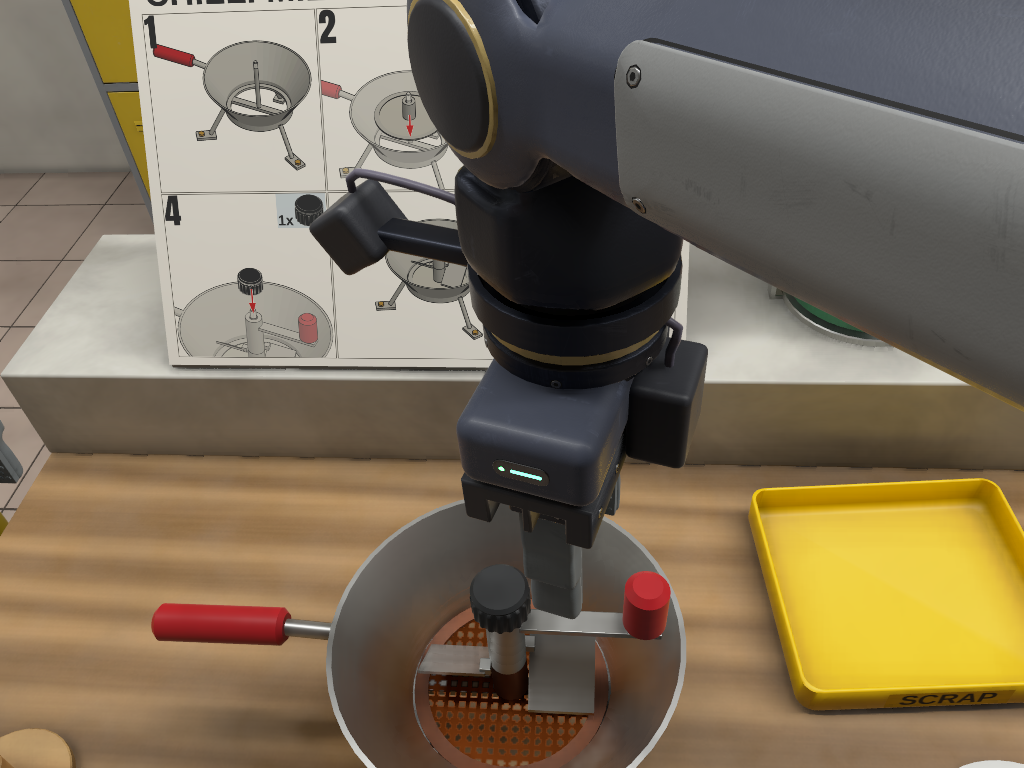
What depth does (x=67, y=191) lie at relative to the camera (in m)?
2.790

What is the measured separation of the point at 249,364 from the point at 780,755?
1.602 ft

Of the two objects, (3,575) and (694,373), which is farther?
(3,575)

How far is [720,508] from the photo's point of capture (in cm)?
70.0

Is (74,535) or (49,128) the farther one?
(49,128)

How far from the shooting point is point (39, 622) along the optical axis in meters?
0.661

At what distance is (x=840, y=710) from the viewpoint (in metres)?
0.574

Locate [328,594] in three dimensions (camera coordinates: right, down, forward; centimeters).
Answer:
(-14.2, 16.3, 66.4)

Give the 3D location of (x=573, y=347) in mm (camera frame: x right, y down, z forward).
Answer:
(19, -11, 260)

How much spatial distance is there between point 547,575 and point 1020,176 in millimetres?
260

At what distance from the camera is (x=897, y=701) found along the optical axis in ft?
1.840

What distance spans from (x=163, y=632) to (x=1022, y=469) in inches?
26.04

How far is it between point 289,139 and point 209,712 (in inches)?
16.62

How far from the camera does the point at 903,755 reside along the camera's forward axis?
551mm

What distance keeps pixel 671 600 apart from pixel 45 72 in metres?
2.839

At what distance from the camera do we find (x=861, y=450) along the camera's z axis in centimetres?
70.6

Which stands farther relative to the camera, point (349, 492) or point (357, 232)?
point (349, 492)

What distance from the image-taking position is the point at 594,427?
0.874ft

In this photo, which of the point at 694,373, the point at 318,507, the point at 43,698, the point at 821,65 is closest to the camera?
the point at 821,65

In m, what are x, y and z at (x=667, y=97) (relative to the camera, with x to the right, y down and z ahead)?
(0.028, -0.052, 0.155)

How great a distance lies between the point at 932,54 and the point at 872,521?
24.47 inches

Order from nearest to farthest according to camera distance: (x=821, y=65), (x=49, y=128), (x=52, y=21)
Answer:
(x=821, y=65) < (x=52, y=21) < (x=49, y=128)

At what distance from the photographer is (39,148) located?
2.826 m
